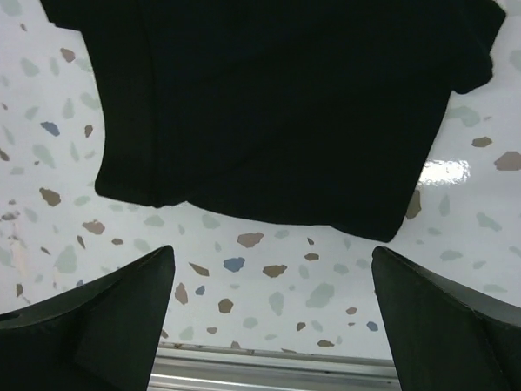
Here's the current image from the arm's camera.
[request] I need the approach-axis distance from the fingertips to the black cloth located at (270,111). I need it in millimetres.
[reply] I'd say 102 mm.
